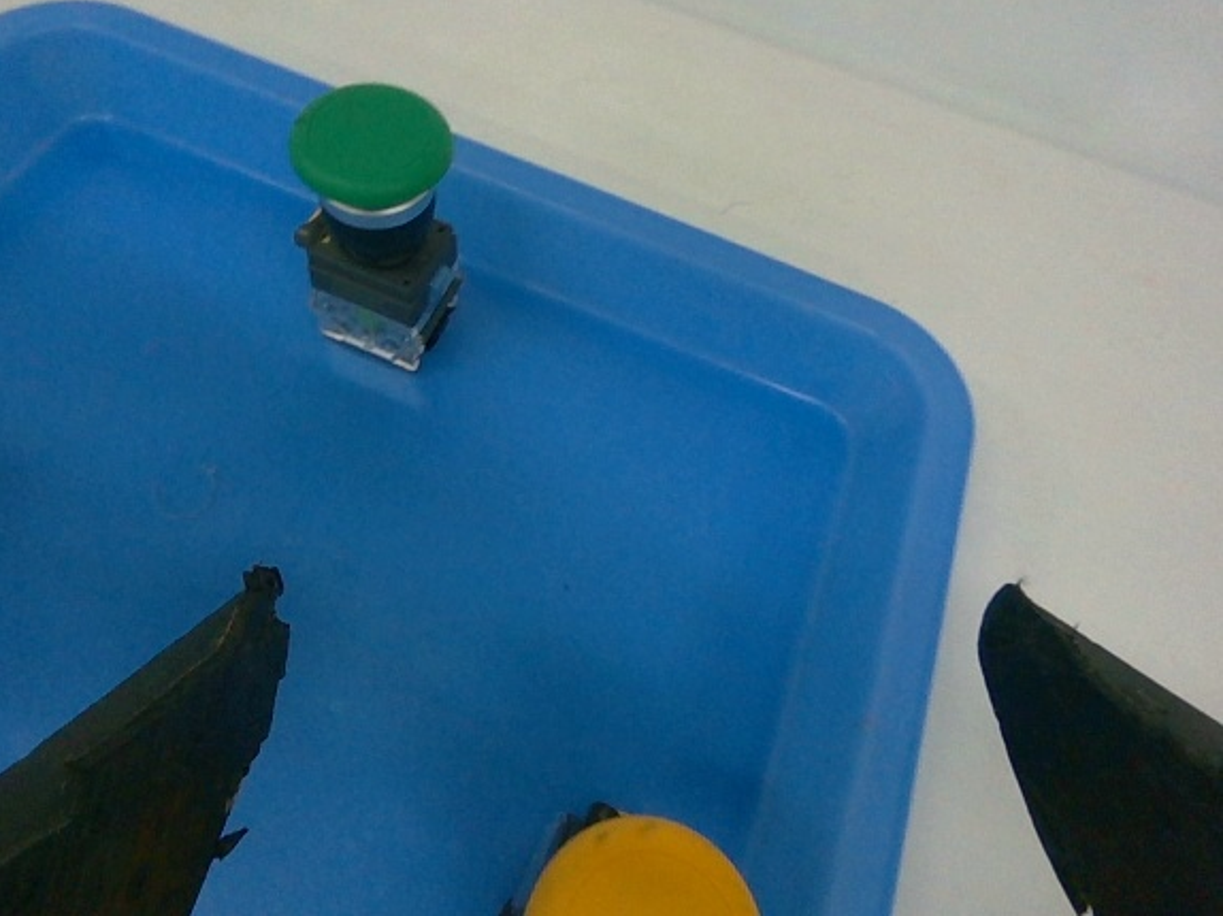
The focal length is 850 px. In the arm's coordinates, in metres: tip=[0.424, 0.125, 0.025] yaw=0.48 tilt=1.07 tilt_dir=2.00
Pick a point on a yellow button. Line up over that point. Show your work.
Yellow button: pixel (629, 863)
Going straight down, the gripper lands at: (540, 776)
Error right in the picture: about 0.008 m
Error up in the picture: about -0.023 m
Picture right, in the arm's axes = (cos(yaw), sin(yaw)) = (cos(0.48), sin(0.48)) = (0.887, 0.462)
Picture up, in the arm's axes = (-sin(yaw), cos(yaw)) = (-0.462, 0.887)
Move = error right * picture right + error up * picture up = 0.008 * (0.887, 0.462) + (-0.023) * (-0.462, 0.887) = (0.018, -0.017) m
New position = tip + move = (0.424, 0.125) + (0.018, -0.017) = (0.442, 0.108) m
Distance to move = sqrt(0.018^2 + (-0.017)^2) = 0.025 m
Lined up before moving (within 0.02 m)? 0.025 >= 0.02, so no
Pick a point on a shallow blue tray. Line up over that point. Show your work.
Shallow blue tray: pixel (618, 554)
Going straight down, the gripper lands at: (540, 776)
Error right in the picture: about 0.020 m
Error up in the picture: about 0.058 m
Picture right, in the arm's axes = (cos(yaw), sin(yaw)) = (cos(0.48), sin(0.48)) = (0.887, 0.462)
Picture up, in the arm's axes = (-sin(yaw), cos(yaw)) = (-0.462, 0.887)
Move = error right * picture right + error up * picture up = 0.020 * (0.887, 0.462) + 0.058 * (-0.462, 0.887) = (-0.009, 0.061) m
New position = tip + move = (0.424, 0.125) + (-0.009, 0.061) = (0.415, 0.186) m
Distance to move = sqrt((-0.009)^2 + 0.061^2) = 0.062 m
Lined up before moving (within 0.02 m)? 0.062 >= 0.02, so no
